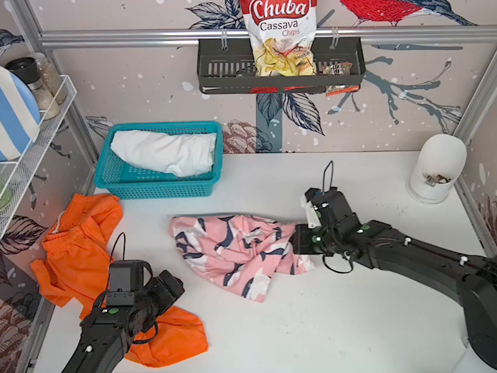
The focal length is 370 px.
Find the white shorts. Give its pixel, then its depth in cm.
(186, 155), 115.1 cm
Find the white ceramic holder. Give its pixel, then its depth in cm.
(442, 160), 105.1 cm
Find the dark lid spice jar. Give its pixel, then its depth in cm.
(27, 67), 80.6 cm
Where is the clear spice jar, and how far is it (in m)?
(50, 93), 0.866 m
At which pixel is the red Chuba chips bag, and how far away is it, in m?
(283, 42), 0.862 m
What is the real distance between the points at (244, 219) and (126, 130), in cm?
51.6
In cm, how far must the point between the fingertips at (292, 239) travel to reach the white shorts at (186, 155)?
44.4
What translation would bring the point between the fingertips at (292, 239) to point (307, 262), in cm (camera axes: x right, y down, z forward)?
3.4, 5.0, -2.5
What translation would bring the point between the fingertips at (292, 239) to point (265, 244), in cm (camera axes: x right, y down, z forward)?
-6.4, 1.3, 1.0
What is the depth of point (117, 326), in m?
0.59
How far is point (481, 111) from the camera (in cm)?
111.5
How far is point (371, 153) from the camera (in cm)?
126.7
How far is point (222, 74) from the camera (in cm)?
94.7
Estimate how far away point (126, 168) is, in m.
1.20
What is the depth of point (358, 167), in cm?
122.2
